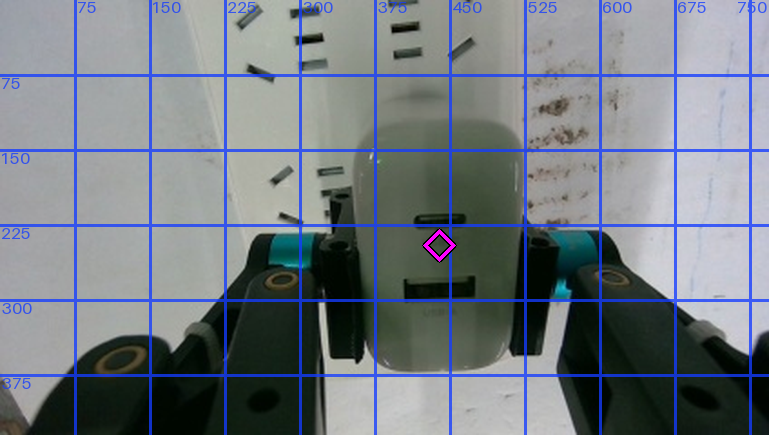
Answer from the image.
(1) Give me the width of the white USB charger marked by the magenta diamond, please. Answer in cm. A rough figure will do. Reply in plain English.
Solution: Just about 3 cm.
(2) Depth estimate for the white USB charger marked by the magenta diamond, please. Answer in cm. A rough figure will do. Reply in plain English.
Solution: Roughly 8 cm from the viewpoint.
